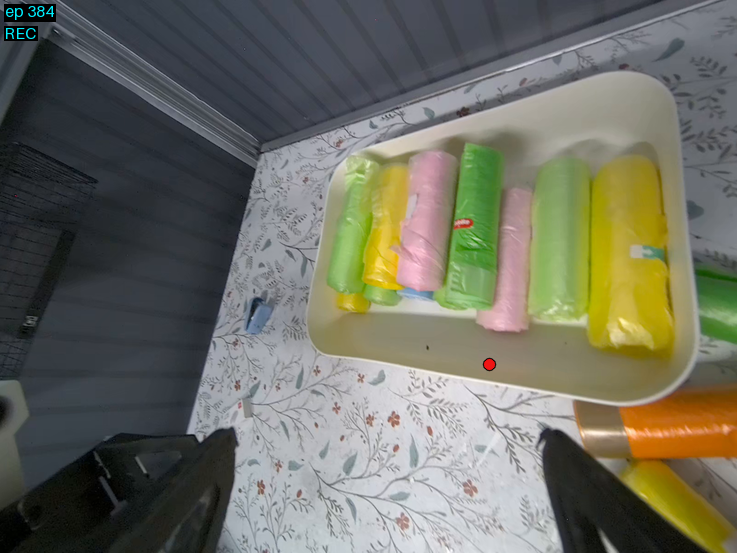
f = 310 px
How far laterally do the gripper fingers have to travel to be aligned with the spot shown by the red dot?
It comes to 0.102 m right.
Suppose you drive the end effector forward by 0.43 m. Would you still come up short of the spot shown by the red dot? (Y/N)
N.
